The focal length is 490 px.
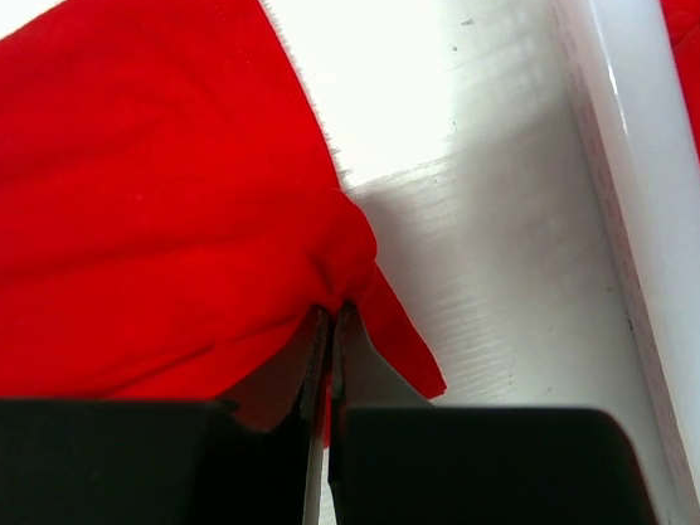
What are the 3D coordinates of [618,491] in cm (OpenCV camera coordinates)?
(1.7, 1.4, 3.0)

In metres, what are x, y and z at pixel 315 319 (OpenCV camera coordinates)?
(-0.009, 0.015, 0.127)

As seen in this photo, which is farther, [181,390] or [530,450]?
[181,390]

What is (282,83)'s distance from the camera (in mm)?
178

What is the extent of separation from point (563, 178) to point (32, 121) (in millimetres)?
199

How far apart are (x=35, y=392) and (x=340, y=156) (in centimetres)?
15.2

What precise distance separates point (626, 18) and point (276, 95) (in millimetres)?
122

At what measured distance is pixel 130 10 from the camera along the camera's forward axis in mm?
177

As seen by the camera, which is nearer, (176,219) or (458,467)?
(458,467)

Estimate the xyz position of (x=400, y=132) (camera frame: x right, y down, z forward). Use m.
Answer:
(0.019, -0.048, 0.181)

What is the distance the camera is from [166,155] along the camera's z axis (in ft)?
0.601

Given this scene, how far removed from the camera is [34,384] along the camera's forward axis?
19.6 centimetres

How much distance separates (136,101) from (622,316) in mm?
200

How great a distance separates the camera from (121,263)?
19.0 cm

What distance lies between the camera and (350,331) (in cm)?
11.8

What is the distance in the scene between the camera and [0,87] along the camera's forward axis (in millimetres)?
183

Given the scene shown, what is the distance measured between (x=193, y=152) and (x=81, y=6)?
0.066 meters

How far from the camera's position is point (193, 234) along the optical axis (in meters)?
0.186

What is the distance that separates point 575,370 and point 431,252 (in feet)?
0.241

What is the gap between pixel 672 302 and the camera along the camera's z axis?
0.084 m

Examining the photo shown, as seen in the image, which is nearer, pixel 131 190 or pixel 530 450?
pixel 530 450
